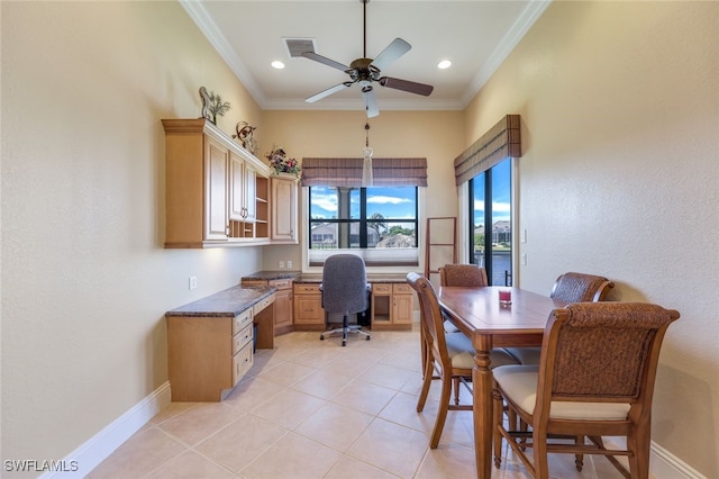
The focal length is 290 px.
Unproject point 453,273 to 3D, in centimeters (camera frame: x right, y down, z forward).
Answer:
(98, 36, 300)

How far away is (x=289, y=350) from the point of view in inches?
136

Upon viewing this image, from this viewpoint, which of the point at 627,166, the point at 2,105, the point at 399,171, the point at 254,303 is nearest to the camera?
the point at 2,105

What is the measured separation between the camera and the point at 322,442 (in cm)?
187

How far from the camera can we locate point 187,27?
8.49 feet

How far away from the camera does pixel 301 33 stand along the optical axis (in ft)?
9.89

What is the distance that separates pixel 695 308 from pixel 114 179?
3287 mm

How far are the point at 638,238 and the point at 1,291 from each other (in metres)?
3.19

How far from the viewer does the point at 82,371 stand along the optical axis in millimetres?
1612

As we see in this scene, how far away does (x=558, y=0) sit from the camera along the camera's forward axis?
7.62 feet

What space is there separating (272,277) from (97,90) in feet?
8.73

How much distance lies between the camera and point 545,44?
2.49 m

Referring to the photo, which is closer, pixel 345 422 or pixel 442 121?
pixel 345 422

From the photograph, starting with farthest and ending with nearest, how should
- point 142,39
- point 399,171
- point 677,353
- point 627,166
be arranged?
1. point 399,171
2. point 142,39
3. point 627,166
4. point 677,353

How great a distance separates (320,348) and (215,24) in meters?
3.67

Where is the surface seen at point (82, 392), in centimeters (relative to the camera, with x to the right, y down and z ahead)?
(-155, 86, 161)

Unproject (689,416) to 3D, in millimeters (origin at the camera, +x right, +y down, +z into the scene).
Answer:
(1607, 862, 1405)

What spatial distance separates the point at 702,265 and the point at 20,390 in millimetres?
3199

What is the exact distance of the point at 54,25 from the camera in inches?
57.7

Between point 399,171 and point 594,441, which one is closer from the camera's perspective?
point 594,441

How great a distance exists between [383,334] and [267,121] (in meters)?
3.72

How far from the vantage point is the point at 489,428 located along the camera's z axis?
149 cm

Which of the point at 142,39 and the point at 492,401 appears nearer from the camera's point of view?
the point at 492,401
